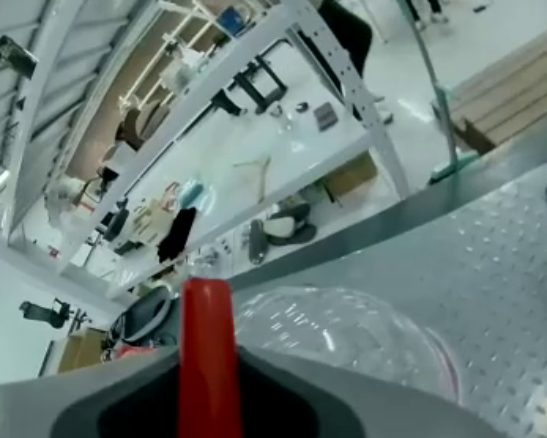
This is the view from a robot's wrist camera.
depth to the surface at (164, 281) - 1.59 meters
estimated depth of the surface at (111, 233) - 1.43 meters
the surface at (399, 62) depth (from camera) - 1.85 meters
camera-to-surface at (142, 29) distance - 4.03 meters
the surface at (306, 262)-the surface at (292, 89) closer to camera - The surface at (306, 262)
the surface at (60, 311) distance from viewpoint - 2.93 meters
